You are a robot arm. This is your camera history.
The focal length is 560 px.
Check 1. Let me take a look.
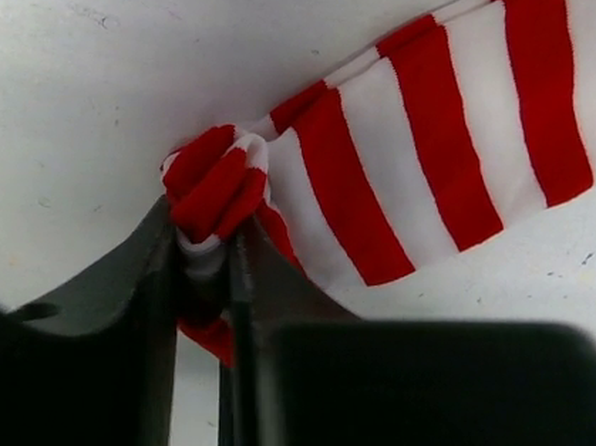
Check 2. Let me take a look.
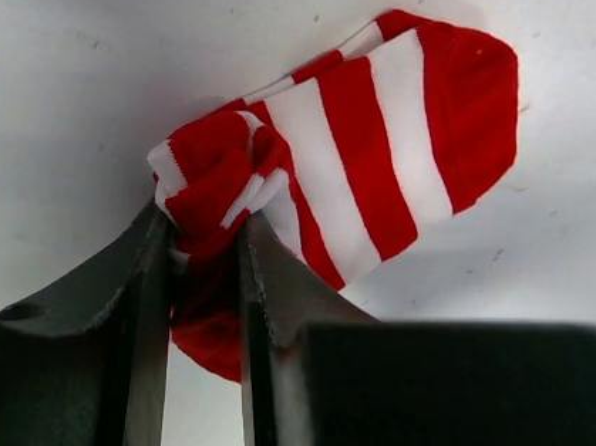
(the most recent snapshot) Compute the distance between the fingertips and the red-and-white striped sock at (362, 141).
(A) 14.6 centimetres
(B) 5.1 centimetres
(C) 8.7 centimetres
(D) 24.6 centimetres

B

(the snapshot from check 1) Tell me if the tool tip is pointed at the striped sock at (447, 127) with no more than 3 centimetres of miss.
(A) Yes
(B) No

B

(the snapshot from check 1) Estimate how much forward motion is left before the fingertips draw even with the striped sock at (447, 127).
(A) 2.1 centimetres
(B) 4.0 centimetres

A

